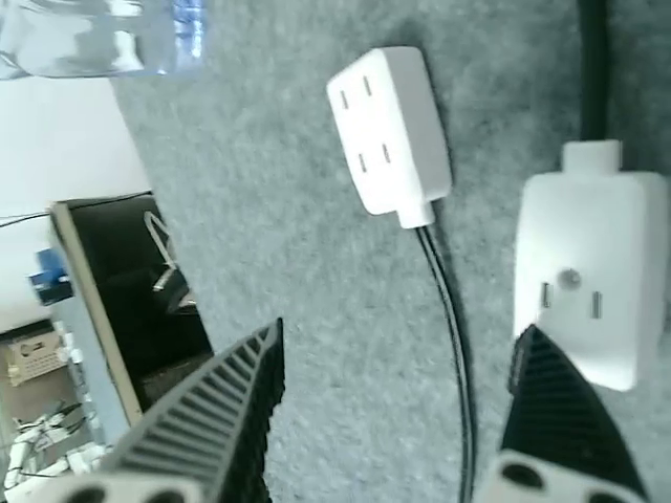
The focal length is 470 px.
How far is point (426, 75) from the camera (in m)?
0.150
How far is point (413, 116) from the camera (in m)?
0.148
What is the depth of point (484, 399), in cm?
17.6
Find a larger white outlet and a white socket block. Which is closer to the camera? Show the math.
Larger white outlet: at (587, 272), depth ≈ 11.9 cm
White socket block: at (388, 130), depth ≈ 15.0 cm
Comparison: 11.9 < 15.0
Closer to the camera: larger white outlet
